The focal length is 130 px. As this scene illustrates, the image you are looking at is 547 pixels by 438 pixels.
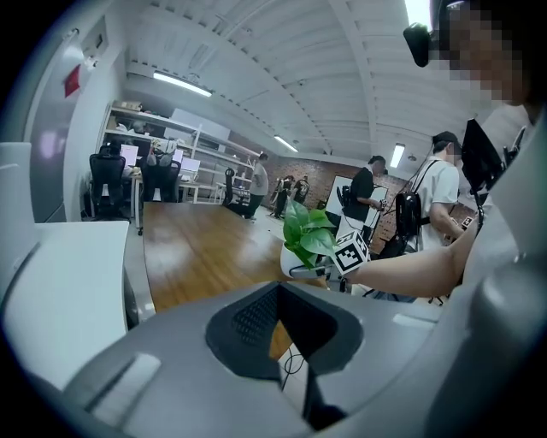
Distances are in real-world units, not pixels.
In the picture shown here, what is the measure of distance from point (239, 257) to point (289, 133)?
14.768ft

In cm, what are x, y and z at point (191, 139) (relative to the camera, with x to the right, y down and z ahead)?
(-185.2, -171.0, 225.9)

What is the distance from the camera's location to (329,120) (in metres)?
2.438

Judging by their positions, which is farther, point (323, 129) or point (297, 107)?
point (323, 129)

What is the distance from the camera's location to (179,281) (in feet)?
0.835

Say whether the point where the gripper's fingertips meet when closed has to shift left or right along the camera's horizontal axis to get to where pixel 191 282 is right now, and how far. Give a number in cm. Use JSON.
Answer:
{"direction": "left", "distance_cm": 21.8}

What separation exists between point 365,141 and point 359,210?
2.268 metres

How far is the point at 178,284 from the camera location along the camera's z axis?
0.247 metres

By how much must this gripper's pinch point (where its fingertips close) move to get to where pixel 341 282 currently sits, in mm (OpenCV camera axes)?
(154, 107, 178)

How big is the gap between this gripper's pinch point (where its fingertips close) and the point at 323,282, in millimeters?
398

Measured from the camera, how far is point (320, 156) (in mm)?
4128

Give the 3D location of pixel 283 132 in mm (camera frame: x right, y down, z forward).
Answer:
(212, -2848, 3806)

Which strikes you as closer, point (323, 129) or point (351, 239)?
point (351, 239)

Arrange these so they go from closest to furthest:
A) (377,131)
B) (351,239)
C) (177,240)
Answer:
(351,239)
(177,240)
(377,131)

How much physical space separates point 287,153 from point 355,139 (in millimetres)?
2675

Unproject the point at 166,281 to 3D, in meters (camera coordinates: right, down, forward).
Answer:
(-0.262, 0.150, 0.236)

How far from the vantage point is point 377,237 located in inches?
127.16

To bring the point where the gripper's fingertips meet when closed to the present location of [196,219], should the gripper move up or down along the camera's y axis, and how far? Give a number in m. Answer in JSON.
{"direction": "up", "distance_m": 0.051}

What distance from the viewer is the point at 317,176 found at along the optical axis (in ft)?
13.983

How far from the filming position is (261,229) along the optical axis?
0.794 metres

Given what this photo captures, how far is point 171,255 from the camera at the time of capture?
1.065ft

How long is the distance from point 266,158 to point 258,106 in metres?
1.491

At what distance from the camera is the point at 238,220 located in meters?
0.842

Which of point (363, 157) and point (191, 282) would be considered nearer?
point (191, 282)

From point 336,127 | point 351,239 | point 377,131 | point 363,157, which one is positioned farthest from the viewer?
point 363,157

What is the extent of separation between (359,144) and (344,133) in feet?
1.947

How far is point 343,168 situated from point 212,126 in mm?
4255
